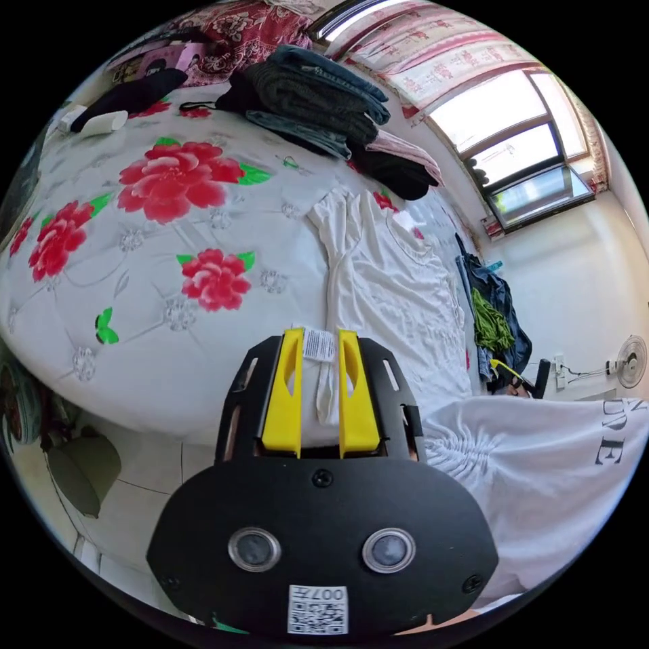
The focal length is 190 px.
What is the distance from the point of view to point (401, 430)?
6.3cm

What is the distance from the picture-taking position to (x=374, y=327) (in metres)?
0.332

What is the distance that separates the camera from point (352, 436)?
0.062 meters

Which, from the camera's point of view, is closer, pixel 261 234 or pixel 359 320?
pixel 261 234

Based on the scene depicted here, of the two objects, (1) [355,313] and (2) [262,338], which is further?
(1) [355,313]

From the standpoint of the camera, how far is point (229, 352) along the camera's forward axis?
0.618 feet

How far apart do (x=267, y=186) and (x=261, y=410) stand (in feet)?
1.156

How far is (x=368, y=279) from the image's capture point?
1.175ft

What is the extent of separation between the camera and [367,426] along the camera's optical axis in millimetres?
65

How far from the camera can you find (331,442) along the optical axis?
0.246m

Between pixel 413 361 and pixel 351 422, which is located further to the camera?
pixel 413 361

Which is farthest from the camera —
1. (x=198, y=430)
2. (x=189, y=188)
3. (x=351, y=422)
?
(x=189, y=188)

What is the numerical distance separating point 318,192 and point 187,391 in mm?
411

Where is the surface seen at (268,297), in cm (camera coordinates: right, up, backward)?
(-7.0, 3.5, -23.5)

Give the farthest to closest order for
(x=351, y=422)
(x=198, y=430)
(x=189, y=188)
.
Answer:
1. (x=189, y=188)
2. (x=198, y=430)
3. (x=351, y=422)

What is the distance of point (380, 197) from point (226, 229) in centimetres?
51.1

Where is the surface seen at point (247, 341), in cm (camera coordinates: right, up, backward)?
(-8.6, -1.9, -20.4)

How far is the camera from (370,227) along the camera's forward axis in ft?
1.358

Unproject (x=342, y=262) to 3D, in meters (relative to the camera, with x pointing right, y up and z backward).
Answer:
(0.032, 0.111, -0.328)

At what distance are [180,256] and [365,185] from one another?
0.544 m

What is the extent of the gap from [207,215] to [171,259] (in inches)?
3.22

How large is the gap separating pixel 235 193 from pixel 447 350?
0.619m

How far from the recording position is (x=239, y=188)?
24.4 cm
